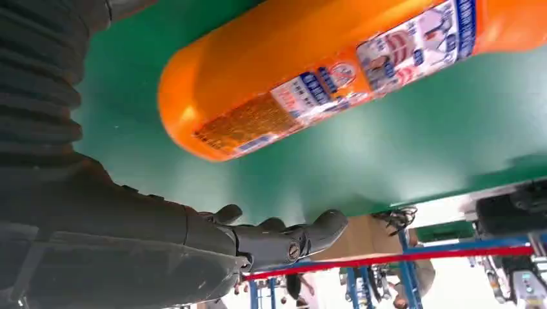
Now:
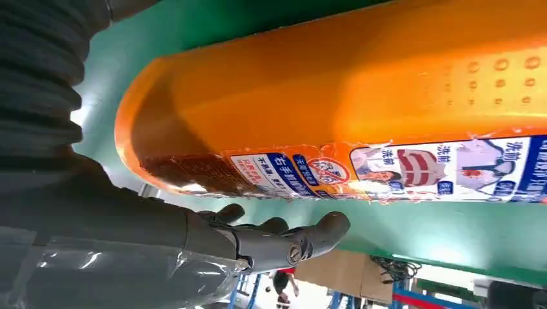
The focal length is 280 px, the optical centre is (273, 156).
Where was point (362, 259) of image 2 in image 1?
[365, 220]
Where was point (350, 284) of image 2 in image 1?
[362, 246]
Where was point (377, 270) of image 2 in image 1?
[381, 226]
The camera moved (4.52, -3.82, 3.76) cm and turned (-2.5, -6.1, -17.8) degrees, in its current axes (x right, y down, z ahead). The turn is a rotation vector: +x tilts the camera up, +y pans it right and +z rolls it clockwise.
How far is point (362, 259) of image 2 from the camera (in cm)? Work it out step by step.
Match in image 1: (365, 220)
Lens distortion: small
Without the rotation = (365, 220) rotated by (2.5, 6.1, 17.8) degrees = (374, 240)
Disparity in y = 240 − 259 = -19 px
Pixels from centre = 240 − 156 = 84 px
Depth = (focal length × move down − pixels from centre × move ahead) / disparity = (280 × (-3.82) − 84 × 3.76) / (-19) = (-1069.6 − 315.84) / (-19) = -1385.44 / (-19) = 72.9 cm
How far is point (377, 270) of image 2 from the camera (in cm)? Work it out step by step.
Match in image 1: (381, 226)
Lens distortion: small
Without the rotation = (381, 226) rotated by (2.5, 6.1, 17.8) degrees = (389, 251)
Disparity in y = 251 − 270 = -19 px
Pixels from centre = 251 − 156 = 95 px
Depth = (focal length × move down − pixels from centre × move ahead) / disparity = (280 × (-3.82) − 95 × 3.76) / (-19) = (-1069.6 − 357.2) / (-19) = -1426.8 / (-19) = 75.1 cm
